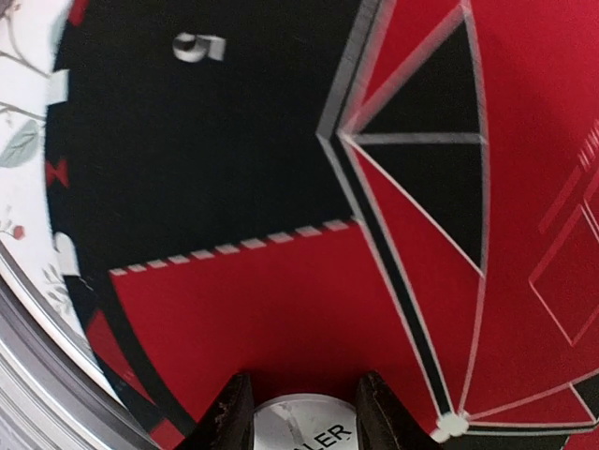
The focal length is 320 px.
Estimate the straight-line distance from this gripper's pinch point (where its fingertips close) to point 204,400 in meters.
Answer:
0.04

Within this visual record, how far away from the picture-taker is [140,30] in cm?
7.7

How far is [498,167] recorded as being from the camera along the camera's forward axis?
8.3 cm

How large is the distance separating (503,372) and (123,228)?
14.0 cm

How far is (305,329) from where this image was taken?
0.09 meters

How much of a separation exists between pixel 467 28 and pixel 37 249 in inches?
6.40

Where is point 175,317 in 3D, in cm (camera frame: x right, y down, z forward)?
(-3.9, 2.9, 9.0)

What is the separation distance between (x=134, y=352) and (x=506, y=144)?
13.7cm

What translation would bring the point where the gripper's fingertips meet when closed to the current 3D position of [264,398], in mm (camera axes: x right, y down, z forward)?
(-14, 6, 1)

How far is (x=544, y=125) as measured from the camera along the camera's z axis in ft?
0.26

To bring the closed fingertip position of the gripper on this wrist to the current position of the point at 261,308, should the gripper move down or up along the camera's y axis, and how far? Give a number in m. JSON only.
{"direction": "up", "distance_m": 0.028}

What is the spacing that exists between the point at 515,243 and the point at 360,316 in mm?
55

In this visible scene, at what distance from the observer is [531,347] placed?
9.2 cm

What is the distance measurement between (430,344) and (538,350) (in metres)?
0.05

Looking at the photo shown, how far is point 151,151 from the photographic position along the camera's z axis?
0.272ft

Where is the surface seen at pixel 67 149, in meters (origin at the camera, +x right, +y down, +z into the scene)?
(-0.076, -0.024, 0.083)

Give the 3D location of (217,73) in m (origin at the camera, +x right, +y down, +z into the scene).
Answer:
(-0.023, -0.041, 0.080)

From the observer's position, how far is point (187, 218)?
0.09 m

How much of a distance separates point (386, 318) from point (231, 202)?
5.5 centimetres

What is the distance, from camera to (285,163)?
0.273ft

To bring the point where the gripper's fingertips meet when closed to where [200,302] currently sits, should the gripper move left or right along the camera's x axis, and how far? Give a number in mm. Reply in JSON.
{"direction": "left", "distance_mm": 31}

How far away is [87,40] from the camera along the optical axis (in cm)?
7.7

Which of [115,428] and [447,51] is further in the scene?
[115,428]
